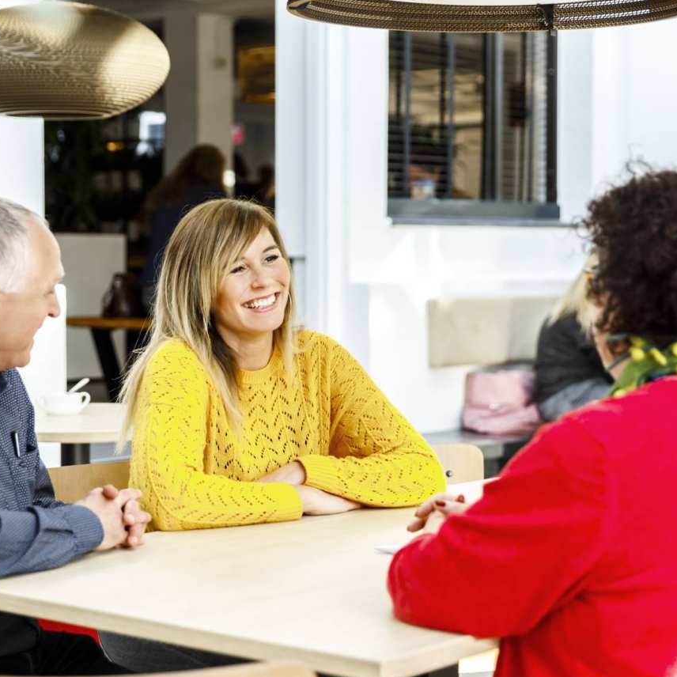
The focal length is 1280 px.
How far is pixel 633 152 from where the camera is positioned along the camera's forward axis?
7.45 m

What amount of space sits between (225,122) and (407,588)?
32.4ft

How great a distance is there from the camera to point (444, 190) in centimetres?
684

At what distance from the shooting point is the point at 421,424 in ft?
20.6

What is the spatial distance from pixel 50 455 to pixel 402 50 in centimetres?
279

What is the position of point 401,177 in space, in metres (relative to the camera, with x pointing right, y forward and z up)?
(0.32, 6.54, 0.82)

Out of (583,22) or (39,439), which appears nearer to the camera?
(583,22)

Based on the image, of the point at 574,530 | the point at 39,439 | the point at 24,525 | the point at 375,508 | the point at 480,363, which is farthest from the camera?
the point at 480,363

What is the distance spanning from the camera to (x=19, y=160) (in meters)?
4.99

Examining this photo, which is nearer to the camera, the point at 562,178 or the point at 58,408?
the point at 58,408

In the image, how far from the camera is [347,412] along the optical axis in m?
2.63

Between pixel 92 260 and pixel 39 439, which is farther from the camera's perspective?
pixel 92 260

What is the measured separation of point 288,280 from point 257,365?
0.61 feet

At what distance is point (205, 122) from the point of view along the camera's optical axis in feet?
35.8

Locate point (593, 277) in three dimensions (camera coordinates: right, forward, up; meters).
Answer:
(0.30, 1.51, 0.07)

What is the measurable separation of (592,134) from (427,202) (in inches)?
49.0

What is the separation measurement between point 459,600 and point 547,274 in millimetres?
5643

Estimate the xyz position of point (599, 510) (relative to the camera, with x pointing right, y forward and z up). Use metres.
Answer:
(0.28, 1.36, -0.18)

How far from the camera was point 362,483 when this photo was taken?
2382 mm

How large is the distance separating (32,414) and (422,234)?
4.26 m

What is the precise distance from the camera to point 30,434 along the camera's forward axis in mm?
2136

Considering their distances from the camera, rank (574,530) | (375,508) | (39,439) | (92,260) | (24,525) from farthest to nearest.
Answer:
(92,260) → (39,439) → (375,508) → (24,525) → (574,530)

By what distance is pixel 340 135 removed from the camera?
5.90m
